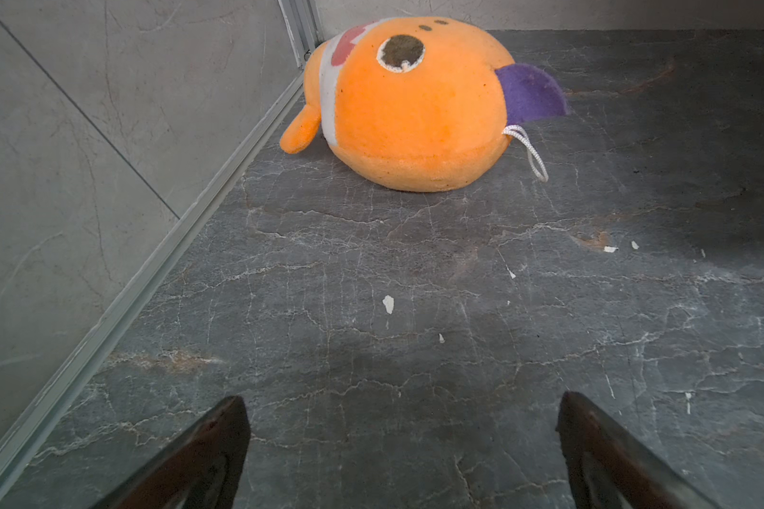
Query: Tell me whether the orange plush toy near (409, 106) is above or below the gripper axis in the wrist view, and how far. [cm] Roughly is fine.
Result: Up 7 centimeters.
